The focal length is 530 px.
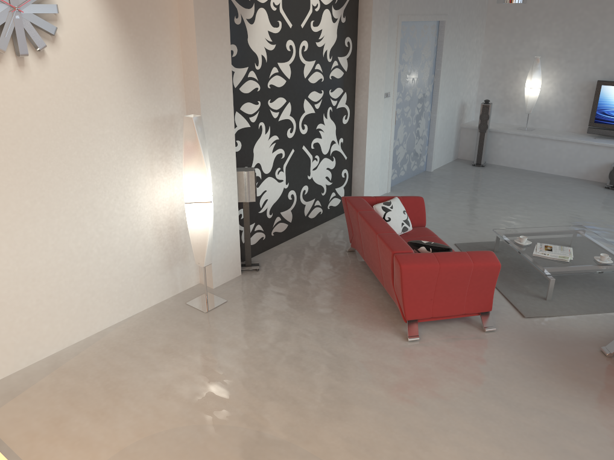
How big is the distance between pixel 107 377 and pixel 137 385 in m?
0.27

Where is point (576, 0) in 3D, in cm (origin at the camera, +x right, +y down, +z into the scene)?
(443, -378, 880)

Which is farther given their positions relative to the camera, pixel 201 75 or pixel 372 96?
pixel 372 96

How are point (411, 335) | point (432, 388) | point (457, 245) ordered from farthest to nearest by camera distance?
point (457, 245) > point (411, 335) > point (432, 388)

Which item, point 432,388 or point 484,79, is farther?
point 484,79

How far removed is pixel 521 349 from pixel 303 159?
10.6ft

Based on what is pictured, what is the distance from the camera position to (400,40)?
7.47m

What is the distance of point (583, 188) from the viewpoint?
27.9ft

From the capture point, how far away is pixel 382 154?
25.8 feet

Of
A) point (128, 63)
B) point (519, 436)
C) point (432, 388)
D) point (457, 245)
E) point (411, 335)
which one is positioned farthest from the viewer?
point (457, 245)

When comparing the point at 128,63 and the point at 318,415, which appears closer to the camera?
the point at 318,415

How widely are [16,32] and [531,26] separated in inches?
336

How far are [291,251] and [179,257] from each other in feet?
4.85

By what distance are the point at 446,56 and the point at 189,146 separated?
5.83 m

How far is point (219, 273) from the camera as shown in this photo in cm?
539

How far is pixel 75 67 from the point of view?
155 inches

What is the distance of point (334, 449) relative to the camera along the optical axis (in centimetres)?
341

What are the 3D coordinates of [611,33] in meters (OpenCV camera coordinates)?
(4.92, -3.18, 8.64)

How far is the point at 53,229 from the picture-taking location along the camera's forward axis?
409cm

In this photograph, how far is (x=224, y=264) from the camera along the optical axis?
542cm

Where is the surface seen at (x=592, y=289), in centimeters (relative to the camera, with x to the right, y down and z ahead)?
(287, 60, 538)

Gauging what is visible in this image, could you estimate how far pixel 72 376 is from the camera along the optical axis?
4.08 meters

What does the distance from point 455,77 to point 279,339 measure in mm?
6545
